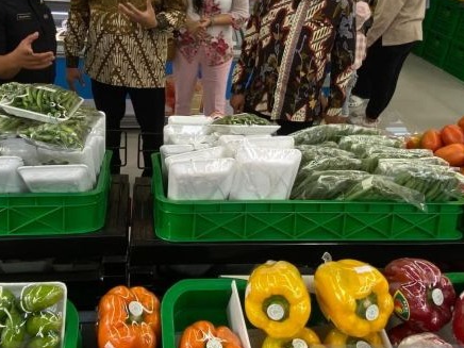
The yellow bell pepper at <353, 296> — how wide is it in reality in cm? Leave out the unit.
8.5
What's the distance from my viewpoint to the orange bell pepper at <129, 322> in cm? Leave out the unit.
74.4
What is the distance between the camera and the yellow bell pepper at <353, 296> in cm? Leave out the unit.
69.7
